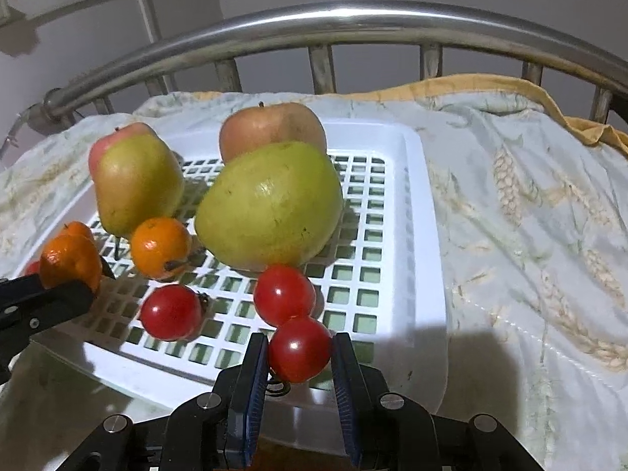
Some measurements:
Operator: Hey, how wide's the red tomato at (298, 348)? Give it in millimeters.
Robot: 26 millimeters
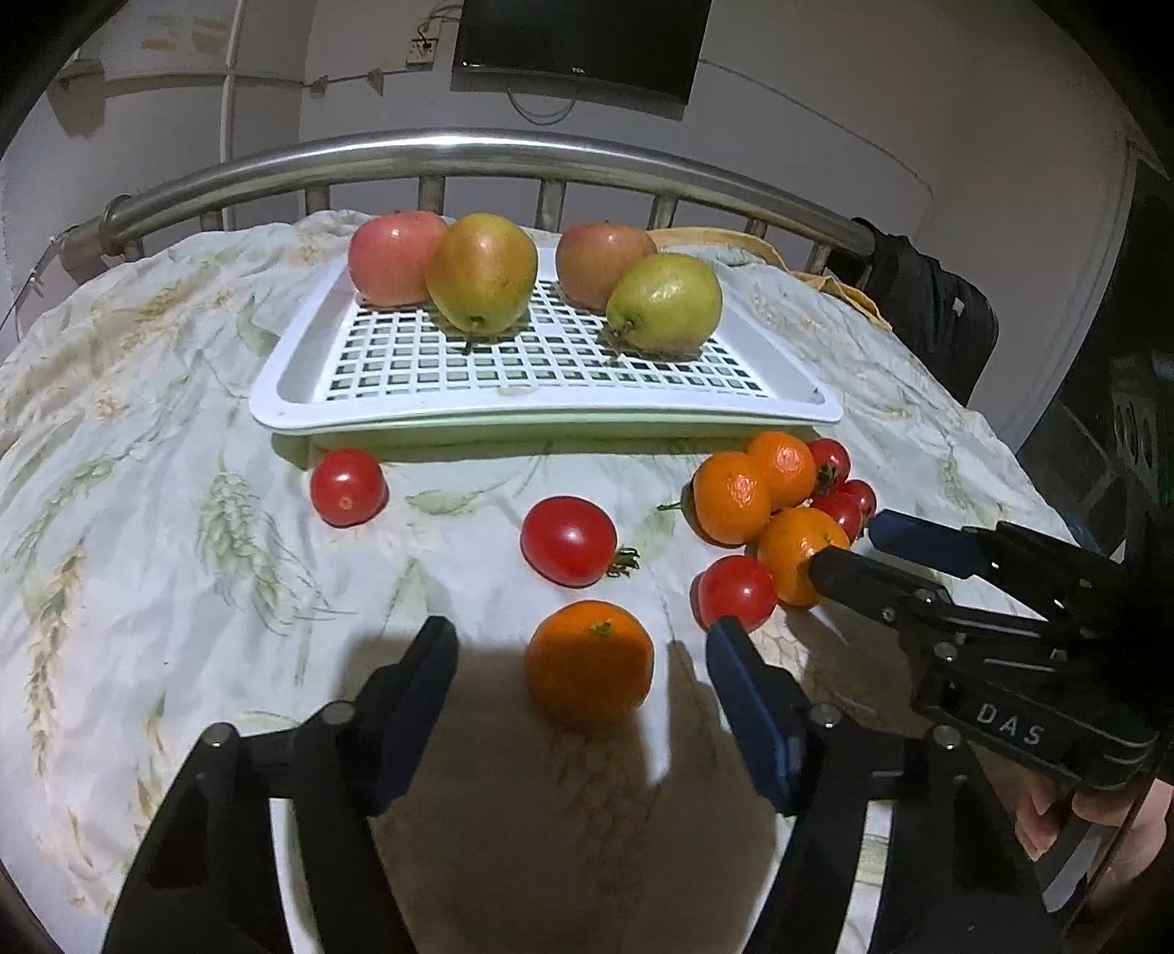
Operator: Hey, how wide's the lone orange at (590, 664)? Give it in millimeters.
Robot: 36 millimeters
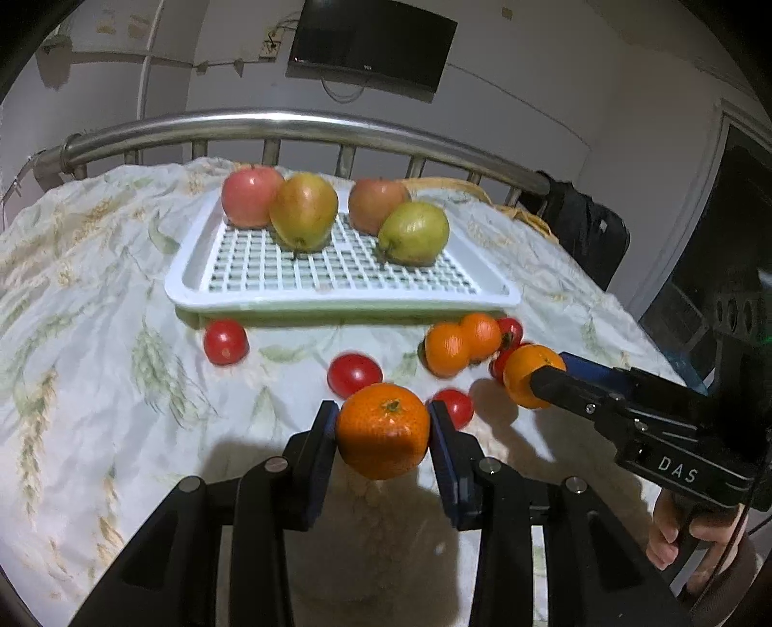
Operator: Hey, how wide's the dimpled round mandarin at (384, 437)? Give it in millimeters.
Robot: 36 millimeters
